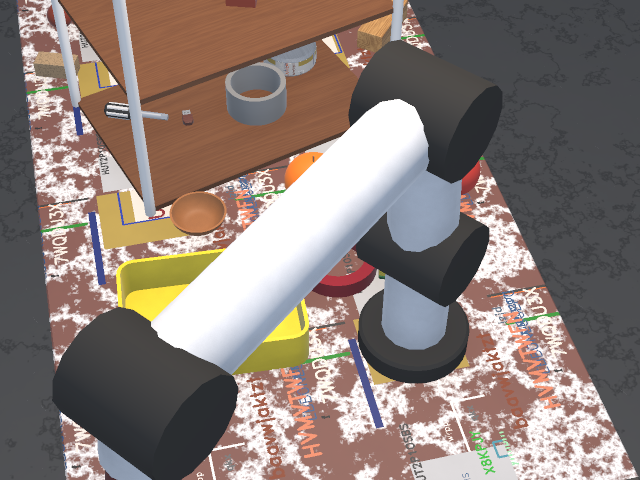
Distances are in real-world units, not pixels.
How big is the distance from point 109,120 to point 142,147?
9.57 inches

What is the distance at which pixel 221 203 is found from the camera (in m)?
1.606

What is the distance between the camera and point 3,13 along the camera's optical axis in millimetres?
3246

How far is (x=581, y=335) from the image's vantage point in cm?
249.2

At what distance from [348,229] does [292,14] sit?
2.055 feet

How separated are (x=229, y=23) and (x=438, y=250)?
20.02 inches

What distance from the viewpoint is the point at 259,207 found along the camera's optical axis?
1634mm

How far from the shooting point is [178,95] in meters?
1.782

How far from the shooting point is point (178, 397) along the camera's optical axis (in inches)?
35.95

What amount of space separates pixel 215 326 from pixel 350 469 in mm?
441

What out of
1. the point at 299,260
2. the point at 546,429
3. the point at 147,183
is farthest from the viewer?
the point at 147,183

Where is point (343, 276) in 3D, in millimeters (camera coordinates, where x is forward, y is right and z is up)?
(1517, 31, -48)

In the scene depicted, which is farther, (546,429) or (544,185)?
(544,185)

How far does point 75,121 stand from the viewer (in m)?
1.753

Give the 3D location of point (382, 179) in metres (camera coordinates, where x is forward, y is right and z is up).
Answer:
(1.077, 0.059, 0.057)

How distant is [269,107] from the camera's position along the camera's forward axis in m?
1.717

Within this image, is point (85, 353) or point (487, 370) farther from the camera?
point (487, 370)

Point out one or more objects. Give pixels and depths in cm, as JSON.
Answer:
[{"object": "bowl", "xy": [198, 213], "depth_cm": 162.0}]
